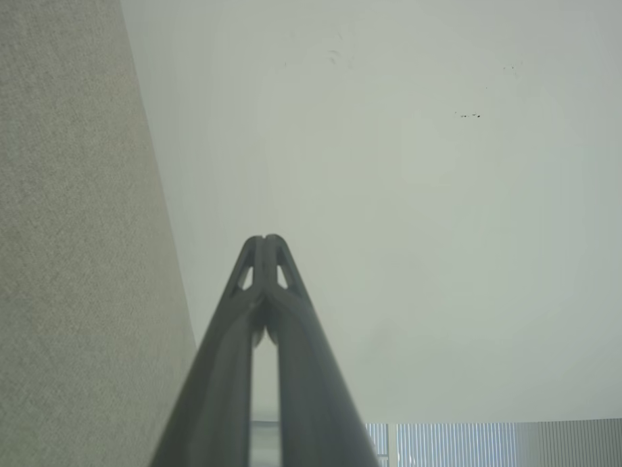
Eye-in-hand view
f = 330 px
(1) how far away is point [473, 289] from the camera in this shot
Solution: About 82.5 cm.
(2) how far away is point [138, 153] from the camera in this shot
Solution: About 32.6 cm.
(3) how far away is point [451, 248] from the camera in this shot
Solution: About 81.2 cm.
(4) how far away is point [151, 327] from the camera in this shot
Solution: About 35.8 cm.
(5) how far away is point [309, 126] from the camera in this shot
Solution: About 61.0 cm.
(6) how far away is point [450, 175] from the camera in this shot
Solution: About 69.9 cm.
(7) What's the range from the camera to point [335, 225]?
Solution: About 74.6 cm.
